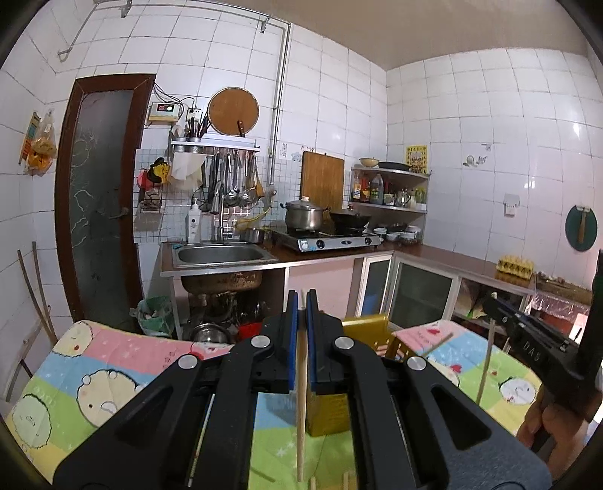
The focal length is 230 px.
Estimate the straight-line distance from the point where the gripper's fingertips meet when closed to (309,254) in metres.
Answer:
1.190

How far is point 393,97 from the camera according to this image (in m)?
2.115

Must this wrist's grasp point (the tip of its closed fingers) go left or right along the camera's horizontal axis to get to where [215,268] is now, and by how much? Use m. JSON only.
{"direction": "left", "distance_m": 0.377}

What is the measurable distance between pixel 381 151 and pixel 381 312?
162.0cm

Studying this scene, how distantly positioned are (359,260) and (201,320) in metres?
1.109

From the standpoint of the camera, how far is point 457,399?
4.1 cm

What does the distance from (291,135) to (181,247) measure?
1.135 meters

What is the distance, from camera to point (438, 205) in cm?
185.4

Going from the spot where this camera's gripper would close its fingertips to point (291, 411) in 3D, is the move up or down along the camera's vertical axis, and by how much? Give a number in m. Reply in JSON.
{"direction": "down", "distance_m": 0.237}

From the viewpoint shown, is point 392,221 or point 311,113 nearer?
point 311,113

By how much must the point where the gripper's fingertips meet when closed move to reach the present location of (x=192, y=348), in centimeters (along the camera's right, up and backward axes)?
(-22.8, -19.2, -27.9)

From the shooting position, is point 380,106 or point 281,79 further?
point 380,106

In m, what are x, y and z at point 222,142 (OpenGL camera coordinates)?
(-0.507, 0.628, -1.345)

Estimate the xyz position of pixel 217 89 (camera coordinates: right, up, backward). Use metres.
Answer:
(-0.579, 1.035, -1.283)

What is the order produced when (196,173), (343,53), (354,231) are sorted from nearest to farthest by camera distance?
1. (196,173)
2. (354,231)
3. (343,53)

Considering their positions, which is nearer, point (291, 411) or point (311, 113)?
point (291, 411)

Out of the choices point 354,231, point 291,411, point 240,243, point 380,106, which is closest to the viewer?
point 291,411

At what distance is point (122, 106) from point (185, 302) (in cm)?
142.5

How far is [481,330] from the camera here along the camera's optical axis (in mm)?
1137

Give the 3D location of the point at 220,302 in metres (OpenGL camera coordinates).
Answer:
(-0.528, -0.402, -1.413)

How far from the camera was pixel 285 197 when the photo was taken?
5.699 ft

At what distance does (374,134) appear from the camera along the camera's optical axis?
215.5 centimetres

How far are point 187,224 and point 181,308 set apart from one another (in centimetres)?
59.6

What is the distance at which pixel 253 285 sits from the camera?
1.187 metres

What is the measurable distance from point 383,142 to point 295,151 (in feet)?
3.703

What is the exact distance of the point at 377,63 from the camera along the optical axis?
1.995 meters

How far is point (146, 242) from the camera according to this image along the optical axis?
1257mm
